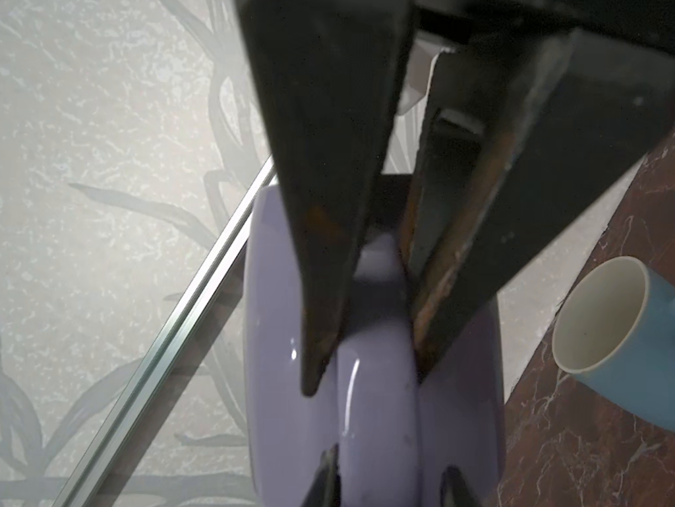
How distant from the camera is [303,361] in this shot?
9.0 centimetres

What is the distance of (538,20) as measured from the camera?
51 millimetres

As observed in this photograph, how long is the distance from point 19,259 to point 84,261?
74mm

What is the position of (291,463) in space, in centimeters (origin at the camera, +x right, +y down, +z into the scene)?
(-1.0, 4.4, 10.4)

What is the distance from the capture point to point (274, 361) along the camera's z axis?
0.342 feet

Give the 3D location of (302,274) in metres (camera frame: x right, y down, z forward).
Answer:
(-0.005, 0.003, 0.075)

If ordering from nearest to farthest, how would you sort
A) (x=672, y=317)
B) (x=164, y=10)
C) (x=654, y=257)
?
1. (x=672, y=317)
2. (x=654, y=257)
3. (x=164, y=10)

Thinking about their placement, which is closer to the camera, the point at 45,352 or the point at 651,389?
the point at 651,389

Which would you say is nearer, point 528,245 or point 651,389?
point 528,245

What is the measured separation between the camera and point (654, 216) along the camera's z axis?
0.441 m

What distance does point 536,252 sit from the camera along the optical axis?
6.7 centimetres

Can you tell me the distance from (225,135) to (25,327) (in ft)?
1.063

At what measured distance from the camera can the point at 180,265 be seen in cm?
58.9

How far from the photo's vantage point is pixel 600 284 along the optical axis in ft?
0.984

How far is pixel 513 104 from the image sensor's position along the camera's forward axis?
0.059 m

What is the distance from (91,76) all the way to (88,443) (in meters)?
0.422

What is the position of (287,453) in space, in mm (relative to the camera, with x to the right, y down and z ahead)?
(-10, 42, 104)

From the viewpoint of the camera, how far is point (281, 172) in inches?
2.48

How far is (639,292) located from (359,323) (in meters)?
0.278

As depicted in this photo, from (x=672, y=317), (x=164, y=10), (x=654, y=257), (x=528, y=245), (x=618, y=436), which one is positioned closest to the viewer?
(x=528, y=245)

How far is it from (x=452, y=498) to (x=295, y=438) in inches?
1.46

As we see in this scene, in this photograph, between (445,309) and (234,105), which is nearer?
(445,309)

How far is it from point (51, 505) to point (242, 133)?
19.15 inches
